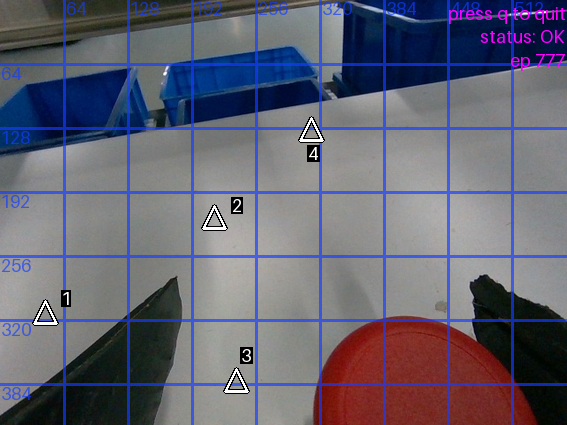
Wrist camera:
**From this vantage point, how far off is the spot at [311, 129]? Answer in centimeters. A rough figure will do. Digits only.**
25

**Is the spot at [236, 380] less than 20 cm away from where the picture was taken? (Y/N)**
Y.

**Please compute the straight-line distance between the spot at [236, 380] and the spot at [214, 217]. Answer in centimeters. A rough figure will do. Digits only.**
9

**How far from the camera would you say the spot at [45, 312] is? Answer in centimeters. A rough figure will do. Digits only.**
17

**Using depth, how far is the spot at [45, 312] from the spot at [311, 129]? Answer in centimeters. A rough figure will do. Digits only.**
18

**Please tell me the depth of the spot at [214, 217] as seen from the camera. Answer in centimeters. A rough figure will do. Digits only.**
20

